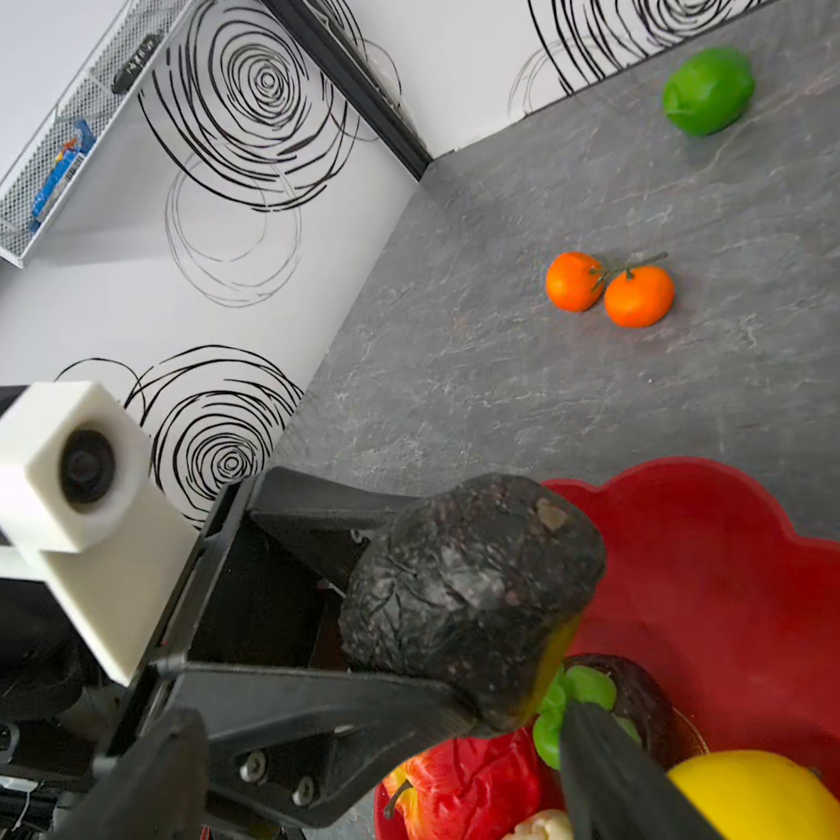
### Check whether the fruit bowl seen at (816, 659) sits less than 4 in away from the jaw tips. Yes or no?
No.

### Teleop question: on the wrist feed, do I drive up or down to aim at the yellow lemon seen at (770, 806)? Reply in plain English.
Down, in the camera frame.

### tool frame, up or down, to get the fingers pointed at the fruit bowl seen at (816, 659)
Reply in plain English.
Shift down.

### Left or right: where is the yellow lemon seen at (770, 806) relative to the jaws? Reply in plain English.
My answer: right.

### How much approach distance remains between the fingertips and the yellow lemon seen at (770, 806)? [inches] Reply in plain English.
Roughly 1.4 in ahead of the tips.

